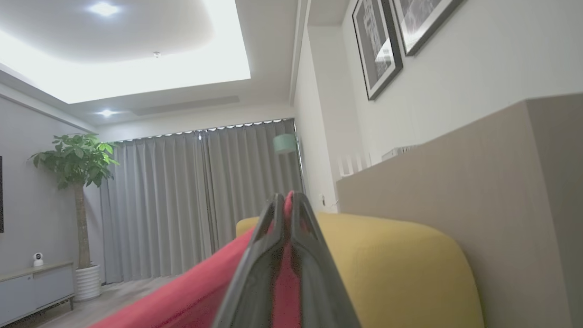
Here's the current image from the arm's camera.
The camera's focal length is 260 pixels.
the spot at pixel (376, 253) distance to camera - 0.6 metres.
depth to the potted tree at (79, 180) - 3.0 metres.
deeper of the TV cabinet at (5, 297) and the spot at pixel (498, 183) - The TV cabinet at (5, 297).
distance from camera to the spot at pixel (63, 129) - 3.2 metres.
distance from camera to the spot at pixel (252, 188) - 3.8 metres.
d_depth(the spot at pixel (140, 94), the spot at pixel (52, 29)) - 1.1 metres.
